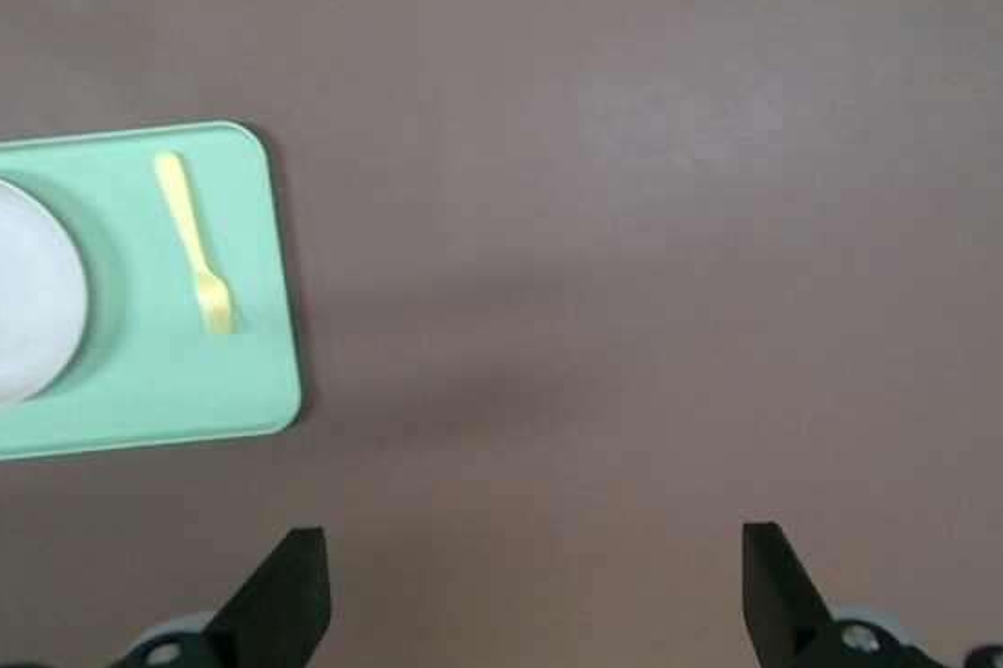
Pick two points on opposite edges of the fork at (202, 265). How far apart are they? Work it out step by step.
True size: about 15.9 cm
Opposite edges: (166, 152), (225, 334)
Apparent size = sqrt((225 - 166)^2 + (334 - 152)^2) = 191 px
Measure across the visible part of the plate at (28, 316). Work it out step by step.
True size: about 15.7 cm
Opposite edges: (41, 205), (41, 389)
Apparent size = 389 - 205 = 184 px
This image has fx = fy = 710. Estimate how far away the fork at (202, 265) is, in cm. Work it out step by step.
Depth = focal length * true size / apparent size = 710 * 15.9 / 191 = 59.1 cm
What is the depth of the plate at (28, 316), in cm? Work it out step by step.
Depth = focal length * true size / apparent size = 710 * 15.7 / 184 = 60.6 cm
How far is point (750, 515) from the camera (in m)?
0.63
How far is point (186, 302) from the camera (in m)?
0.60
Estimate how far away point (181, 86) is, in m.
0.58
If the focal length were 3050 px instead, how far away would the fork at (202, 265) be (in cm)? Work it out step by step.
Depth = focal length * true size / apparent size = 3050 * 15.9 / 191 = 253.9 cm
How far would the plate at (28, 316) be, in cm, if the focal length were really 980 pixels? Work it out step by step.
Depth = focal length * true size / apparent size = 980 * 15.7 / 184 = 83.6 cm
